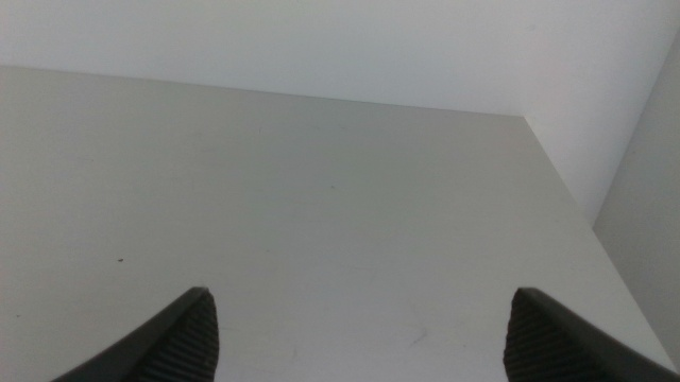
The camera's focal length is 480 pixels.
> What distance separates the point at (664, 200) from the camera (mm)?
about 578 mm
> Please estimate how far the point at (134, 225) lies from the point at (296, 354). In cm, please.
about 17.9 cm
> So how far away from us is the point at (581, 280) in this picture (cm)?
about 36.3 cm
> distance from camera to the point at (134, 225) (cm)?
about 37.9 cm
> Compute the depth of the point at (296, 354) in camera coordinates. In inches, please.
about 11.2 in
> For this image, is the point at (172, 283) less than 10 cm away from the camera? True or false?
false
